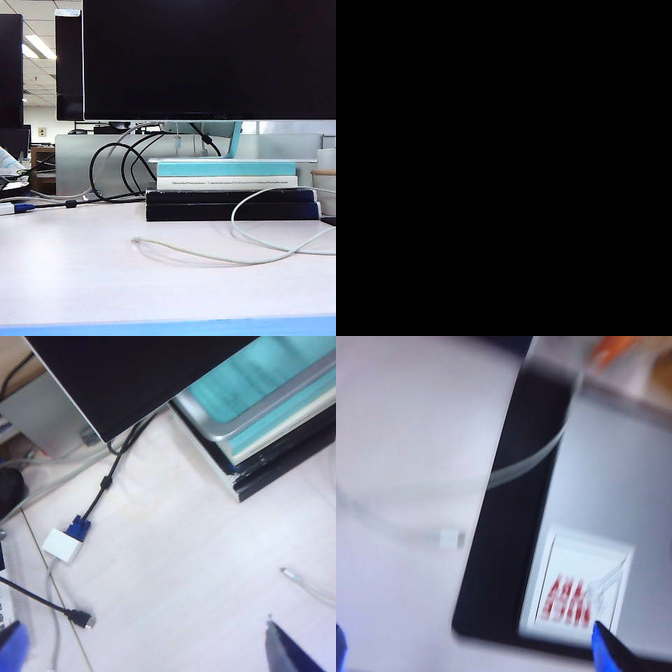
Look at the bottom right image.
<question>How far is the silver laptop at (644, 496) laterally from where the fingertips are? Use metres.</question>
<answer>right by 0.152</answer>
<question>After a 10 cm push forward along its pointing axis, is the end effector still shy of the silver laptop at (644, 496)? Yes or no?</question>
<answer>yes</answer>
